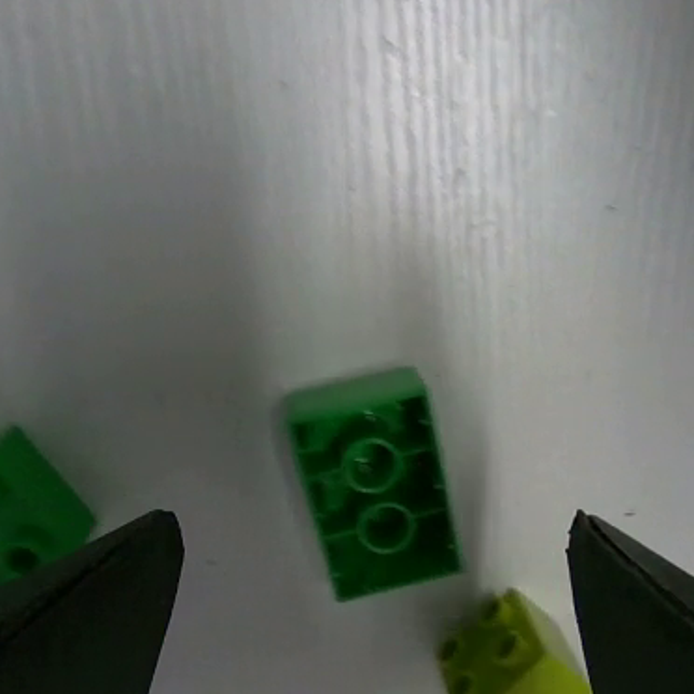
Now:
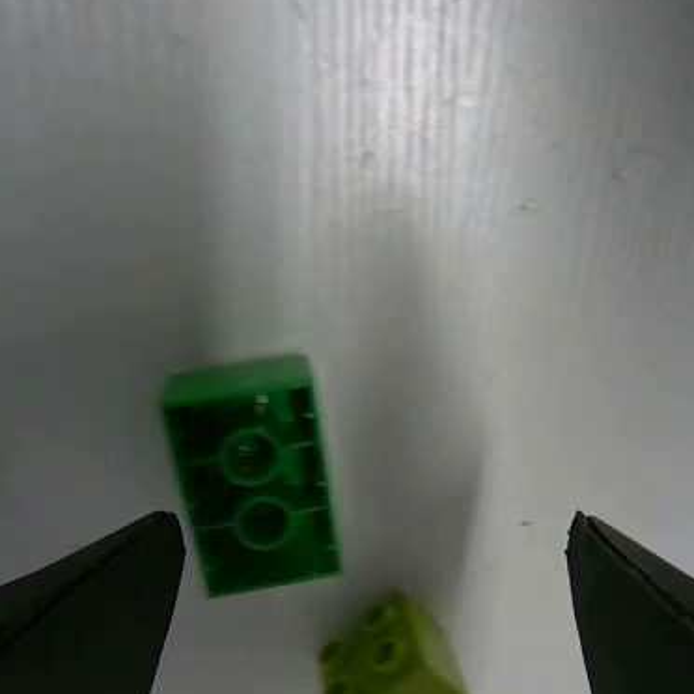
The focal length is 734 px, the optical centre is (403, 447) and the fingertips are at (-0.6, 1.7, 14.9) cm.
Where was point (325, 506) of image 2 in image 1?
[443, 508]
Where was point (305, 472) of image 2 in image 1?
[422, 477]
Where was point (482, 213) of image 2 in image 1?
[571, 217]
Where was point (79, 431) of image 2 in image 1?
[208, 453]
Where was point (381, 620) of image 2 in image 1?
[497, 616]
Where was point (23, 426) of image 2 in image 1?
[158, 452]
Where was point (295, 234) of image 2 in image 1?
[396, 253]
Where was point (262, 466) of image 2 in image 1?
[382, 473]
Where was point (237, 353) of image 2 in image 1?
[352, 368]
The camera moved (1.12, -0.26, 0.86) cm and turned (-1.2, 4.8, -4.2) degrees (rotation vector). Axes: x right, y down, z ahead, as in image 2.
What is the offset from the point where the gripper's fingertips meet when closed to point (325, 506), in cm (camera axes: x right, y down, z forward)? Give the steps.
Match in image 1: (443, 508)
Lens distortion: small
Corrected for the turn = (443, 508) rotated by (1.2, -4.8, 4.2) degrees = (377, 493)
Shift in x = 377 − 325 = 52 px
Pixels from centre = 377 − 403 = -26 px
Depth = (focal length × move right − pixels from centre × move ahead) / shift = (734 × 1.12 − (-26) × 0.86) / 52 = (822.08 − (-22.36)) / 52 = 844.44 / 52 = 16.2 cm
Right of the camera = (x − centre x) × depth / focal length = (325 − 403) × 16.2 / 734 = -1.7 cm
Down from the camera = (y − centre y) × depth / focal length = (506 − 447) × 16.2 / 734 = 1.3 cm
From the fingertips = (right, down, depth) − fingertips = (-1.7, 1.3, 16.2) − (-0.6, 1.7, 14.9) = (-1.1, -0.4, 1.3) cm
Between the fingers? maybe
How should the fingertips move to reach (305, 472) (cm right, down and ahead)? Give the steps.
Match in image 1: (422, 477)
Lens distortion: small
Corrected for the turn = (422, 477) rotated by (1.2, -4.8, 4.2) degrees = (359, 461)
Shift in x = 359 − 305 = 54 px
Pixels from centre = 359 − 403 = -44 px
Depth = (focal length × move right − pixels from centre × move ahead) / shift = (734 × 1.12 − (-44) × 0.86) / 54 = (822.08 − (-37.84)) / 54 = 859.92 / 54 = 15.9 cm
Right of the camera = (x − centre x) × depth / focal length = (305 − 403) × 15.9 / 734 = -2.1 cm
Down from the camera = (y − centre y) × depth / focal length = (472 − 447) × 15.9 / 734 = 0.5 cm
From the fingertips = (right, down, depth) − fingertips = (-2.1, 0.5, 15.9) − (-0.6, 1.7, 14.9) = (-1.5, -1.2, 1.0) cm
Between the fingers? maybe
